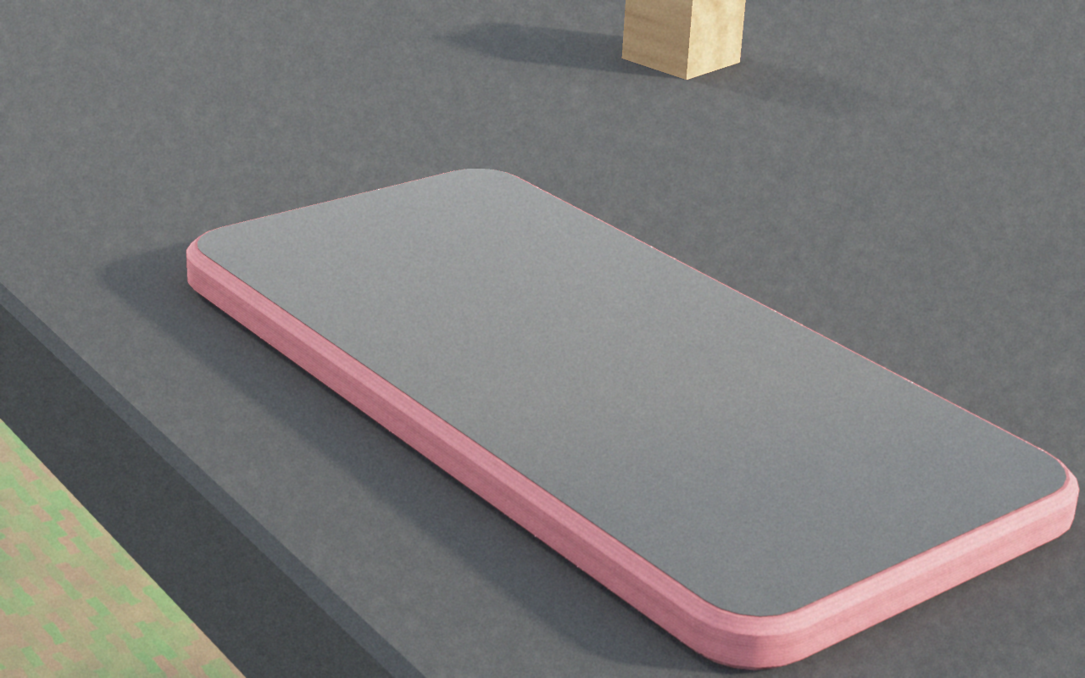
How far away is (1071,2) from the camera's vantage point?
1.791 feet

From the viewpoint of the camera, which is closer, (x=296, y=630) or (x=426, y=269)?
(x=296, y=630)

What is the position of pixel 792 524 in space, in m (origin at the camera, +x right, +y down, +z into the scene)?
(0.035, 0.026, 0.275)

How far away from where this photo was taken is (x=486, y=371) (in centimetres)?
31.2

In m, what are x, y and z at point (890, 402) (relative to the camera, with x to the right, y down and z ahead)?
(0.055, 0.010, 0.309)

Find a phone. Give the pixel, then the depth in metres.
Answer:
(638,411), 0.302 metres

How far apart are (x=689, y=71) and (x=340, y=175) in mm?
105

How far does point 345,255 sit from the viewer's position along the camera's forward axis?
13.78 inches

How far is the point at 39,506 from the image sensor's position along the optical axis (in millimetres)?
1602

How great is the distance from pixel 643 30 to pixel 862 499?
0.219 m

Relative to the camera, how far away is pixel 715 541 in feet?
0.885

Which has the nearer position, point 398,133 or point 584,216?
point 584,216

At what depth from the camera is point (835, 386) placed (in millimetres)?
313

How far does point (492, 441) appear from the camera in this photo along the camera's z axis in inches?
11.49

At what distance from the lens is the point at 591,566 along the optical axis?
0.272 m

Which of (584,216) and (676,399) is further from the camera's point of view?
(584,216)

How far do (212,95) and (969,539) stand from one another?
23.5cm

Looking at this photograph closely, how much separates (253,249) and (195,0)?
18.0 cm
